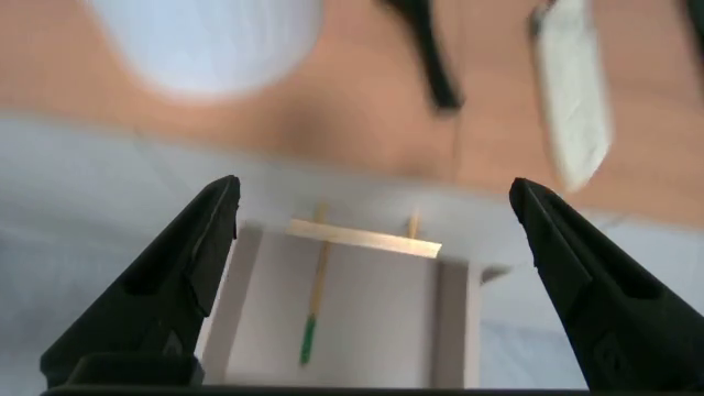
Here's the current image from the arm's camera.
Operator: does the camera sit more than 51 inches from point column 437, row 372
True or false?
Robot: False.
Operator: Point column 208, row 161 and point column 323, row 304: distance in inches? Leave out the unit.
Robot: 14.6
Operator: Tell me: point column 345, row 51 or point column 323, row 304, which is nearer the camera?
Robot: point column 345, row 51
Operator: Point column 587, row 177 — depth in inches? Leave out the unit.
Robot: 9.1
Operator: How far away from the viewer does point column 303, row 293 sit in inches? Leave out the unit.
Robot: 22.7
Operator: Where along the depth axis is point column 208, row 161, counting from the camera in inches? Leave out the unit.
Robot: 10.3
